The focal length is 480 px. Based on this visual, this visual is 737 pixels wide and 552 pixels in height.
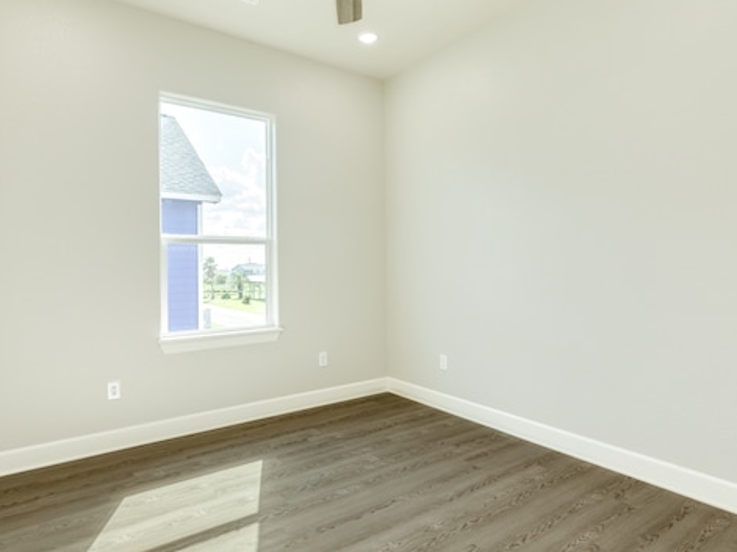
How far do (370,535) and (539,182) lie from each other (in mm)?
2354

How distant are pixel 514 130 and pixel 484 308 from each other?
1.31 meters

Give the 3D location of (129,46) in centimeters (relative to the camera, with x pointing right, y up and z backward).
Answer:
(-162, 156, -321)

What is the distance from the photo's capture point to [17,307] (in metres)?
2.87

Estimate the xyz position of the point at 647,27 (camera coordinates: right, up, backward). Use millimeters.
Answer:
(1538, 1375, -2605)

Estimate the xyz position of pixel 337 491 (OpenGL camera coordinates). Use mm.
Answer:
(-169, -1169, -2638)

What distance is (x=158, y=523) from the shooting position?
2.33 m

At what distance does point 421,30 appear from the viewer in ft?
11.7

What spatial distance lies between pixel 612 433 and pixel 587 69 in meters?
2.20

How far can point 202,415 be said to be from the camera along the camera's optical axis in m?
3.55

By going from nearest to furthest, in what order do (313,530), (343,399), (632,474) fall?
1. (313,530)
2. (632,474)
3. (343,399)

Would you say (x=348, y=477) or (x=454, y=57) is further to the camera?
(x=454, y=57)

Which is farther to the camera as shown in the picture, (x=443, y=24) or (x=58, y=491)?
(x=443, y=24)

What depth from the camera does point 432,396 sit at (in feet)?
13.5

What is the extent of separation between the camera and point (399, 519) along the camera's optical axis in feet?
7.70

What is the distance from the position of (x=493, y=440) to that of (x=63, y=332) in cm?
290

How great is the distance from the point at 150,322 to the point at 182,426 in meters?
0.78

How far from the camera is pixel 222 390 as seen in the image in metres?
3.66

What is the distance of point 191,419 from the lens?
11.5ft

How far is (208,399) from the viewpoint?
142 inches

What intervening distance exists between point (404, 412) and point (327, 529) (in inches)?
69.8

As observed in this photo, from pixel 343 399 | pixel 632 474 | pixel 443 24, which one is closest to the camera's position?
pixel 632 474

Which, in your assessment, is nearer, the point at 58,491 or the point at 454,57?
the point at 58,491
